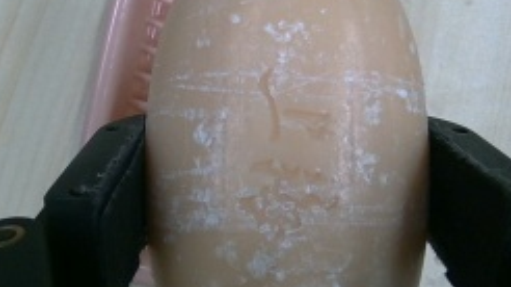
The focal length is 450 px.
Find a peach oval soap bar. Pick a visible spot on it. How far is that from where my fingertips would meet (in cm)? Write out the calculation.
Where the fingertips would meet: at (279, 148), depth ≈ 11.4 cm
Peach oval soap bar: at (287, 119), depth ≈ 7.4 cm
Ahead = object depth - fingertip depth = 7.4 - 11.4 = -4.0 cm
Right of the fingertips ≈ -0.2 cm
Down from the fingertips ≈ -0.7 cm
Straight-line distance = √(ahead² + right² + down²) = √((-4.0)² + (-0.2)² + (-0.7)²) = 4.1 cm
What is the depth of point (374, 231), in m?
0.075
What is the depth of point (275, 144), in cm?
7.4
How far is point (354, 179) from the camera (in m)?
0.075
